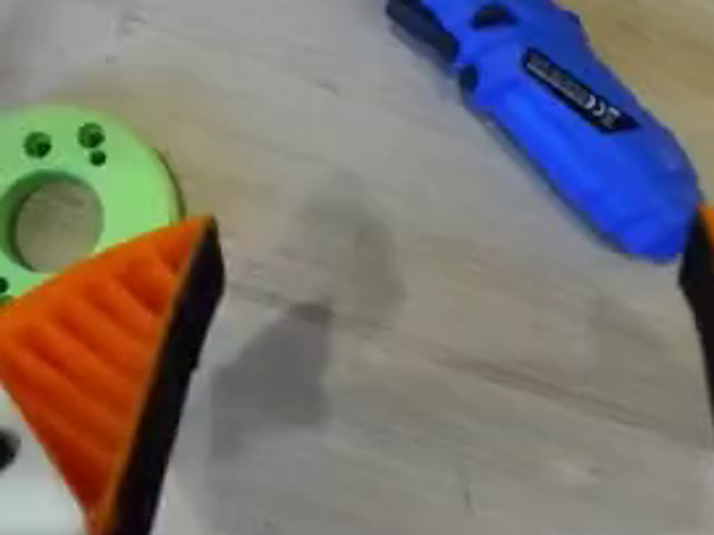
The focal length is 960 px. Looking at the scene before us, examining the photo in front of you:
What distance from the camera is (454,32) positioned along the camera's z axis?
0.364 metres

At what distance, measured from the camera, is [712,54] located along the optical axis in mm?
406

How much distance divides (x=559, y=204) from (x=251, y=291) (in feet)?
0.426

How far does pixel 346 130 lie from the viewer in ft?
1.285

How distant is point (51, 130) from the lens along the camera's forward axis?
0.365 m

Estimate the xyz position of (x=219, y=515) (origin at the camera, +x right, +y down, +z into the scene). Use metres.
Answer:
(-0.050, 0.091, 0.371)

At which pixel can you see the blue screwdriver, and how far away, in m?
(501,59), 0.358 m

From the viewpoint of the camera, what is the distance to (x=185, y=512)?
370 millimetres

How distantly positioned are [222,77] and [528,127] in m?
0.126

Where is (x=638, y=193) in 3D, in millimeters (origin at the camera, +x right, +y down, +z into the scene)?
(105, -27, 350)

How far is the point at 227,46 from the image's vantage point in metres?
0.393

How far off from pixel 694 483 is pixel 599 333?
0.070 meters

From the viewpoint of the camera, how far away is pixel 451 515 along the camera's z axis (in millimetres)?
376

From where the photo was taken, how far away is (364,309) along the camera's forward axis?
383 millimetres
